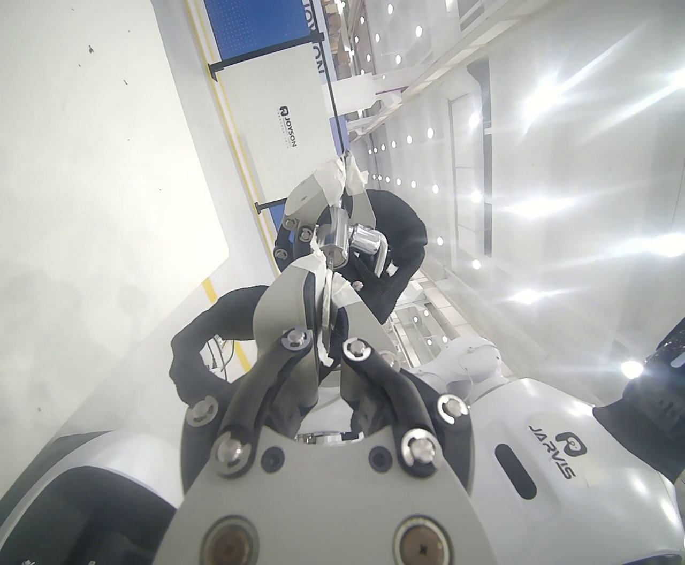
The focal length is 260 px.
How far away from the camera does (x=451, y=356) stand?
0.526m

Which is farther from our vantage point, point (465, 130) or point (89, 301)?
point (465, 130)

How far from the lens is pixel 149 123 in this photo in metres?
0.443

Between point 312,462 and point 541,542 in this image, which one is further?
point 541,542

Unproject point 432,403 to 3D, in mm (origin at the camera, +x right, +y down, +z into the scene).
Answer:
(30, 36, 75)

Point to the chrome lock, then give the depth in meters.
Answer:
[342, 244], 0.145 meters

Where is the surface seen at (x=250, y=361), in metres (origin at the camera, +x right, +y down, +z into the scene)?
(-0.662, 0.635, 2.039)

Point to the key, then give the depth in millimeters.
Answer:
[326, 291], 126 millimeters

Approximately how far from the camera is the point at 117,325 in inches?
12.33

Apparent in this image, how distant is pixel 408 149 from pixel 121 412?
701.0 cm

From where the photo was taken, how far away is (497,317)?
16.005 ft

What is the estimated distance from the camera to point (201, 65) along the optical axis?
230.0 cm

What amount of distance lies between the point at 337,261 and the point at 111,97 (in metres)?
0.480

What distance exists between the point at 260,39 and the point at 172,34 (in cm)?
77.3

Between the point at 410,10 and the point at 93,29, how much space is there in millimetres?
6483

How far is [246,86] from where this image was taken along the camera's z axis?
7.890 ft

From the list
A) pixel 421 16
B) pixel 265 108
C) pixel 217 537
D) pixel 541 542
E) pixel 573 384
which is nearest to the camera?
pixel 217 537

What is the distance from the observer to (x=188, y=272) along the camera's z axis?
0.494 m

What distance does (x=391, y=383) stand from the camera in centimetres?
7.7
